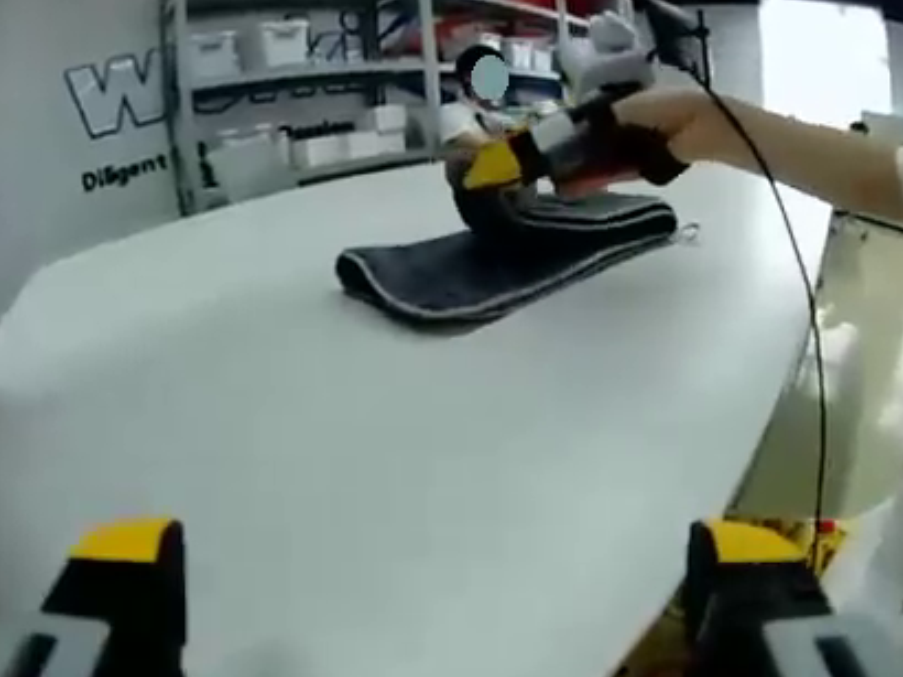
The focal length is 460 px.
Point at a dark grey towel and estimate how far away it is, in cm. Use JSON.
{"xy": [534, 243], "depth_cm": 43.7}
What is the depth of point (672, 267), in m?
0.44
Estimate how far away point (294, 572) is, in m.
0.15
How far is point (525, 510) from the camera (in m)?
0.18
